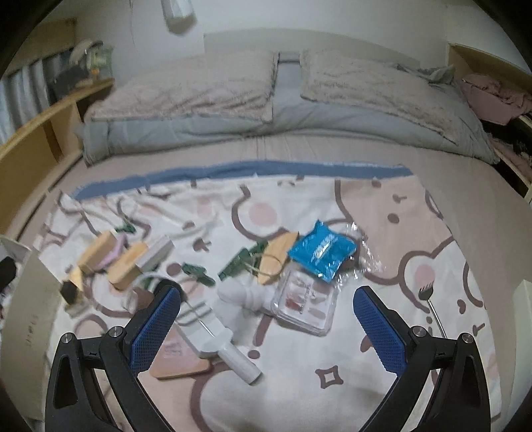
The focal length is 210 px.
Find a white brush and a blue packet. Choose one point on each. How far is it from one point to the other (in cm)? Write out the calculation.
White brush: at (219, 338), depth ≈ 18.2 cm
Blue packet: at (322, 249), depth ≈ 24.1 cm
Offset in the image plane ≈ 14.3 cm
Depth offset = 24.1 - 18.2 = 5.9 cm
Distance = sqrt(offset in the image plane^2 + depth offset^2) = sqrt(14.3^2 + 5.9^2) = 15.5 cm
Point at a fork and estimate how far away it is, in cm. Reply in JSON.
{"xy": [430, 299], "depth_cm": 20.7}
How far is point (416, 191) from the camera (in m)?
0.334
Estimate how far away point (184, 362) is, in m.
0.170
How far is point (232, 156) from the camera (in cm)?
50.7
